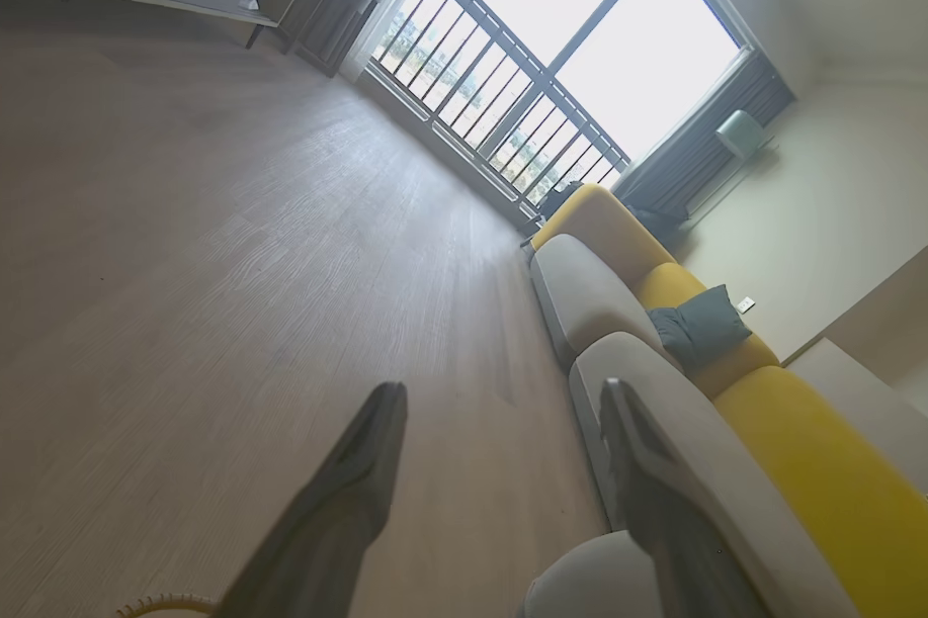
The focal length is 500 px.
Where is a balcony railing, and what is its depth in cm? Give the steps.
Pixel: (464, 71)
Edges: (455, 144), (537, 60)
Size in the image = √((537 - 455)² + (144 - 60)²) = 117 px
Real size ≈ 73.7 cm
Distance = focal length · real size / size in the image = 500 · 73.7 / 117 = 315.0 cm
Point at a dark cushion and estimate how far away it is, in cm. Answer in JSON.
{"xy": [702, 329], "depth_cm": 203.2}
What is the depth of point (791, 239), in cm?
251.9
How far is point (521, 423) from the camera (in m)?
1.39
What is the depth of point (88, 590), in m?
0.48
